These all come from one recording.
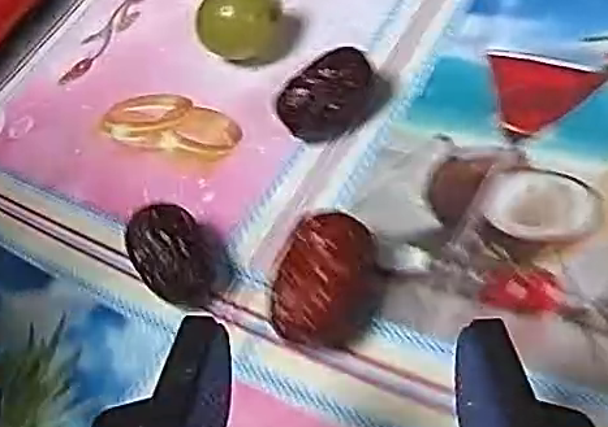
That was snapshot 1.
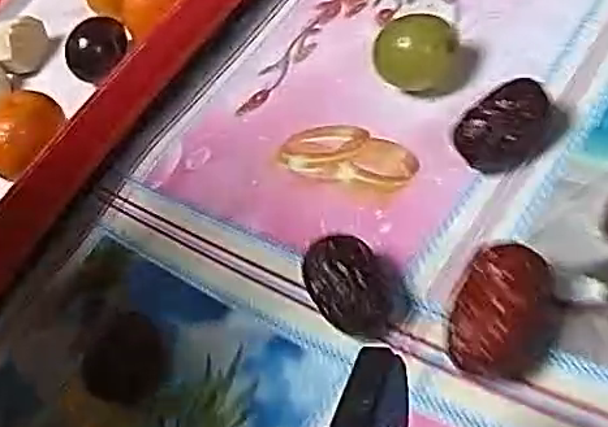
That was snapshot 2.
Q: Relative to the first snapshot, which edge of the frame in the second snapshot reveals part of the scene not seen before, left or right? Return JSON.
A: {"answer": "left"}
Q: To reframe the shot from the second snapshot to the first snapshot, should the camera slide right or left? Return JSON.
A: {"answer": "right"}
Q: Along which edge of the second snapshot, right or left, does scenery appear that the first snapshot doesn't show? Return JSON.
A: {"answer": "left"}
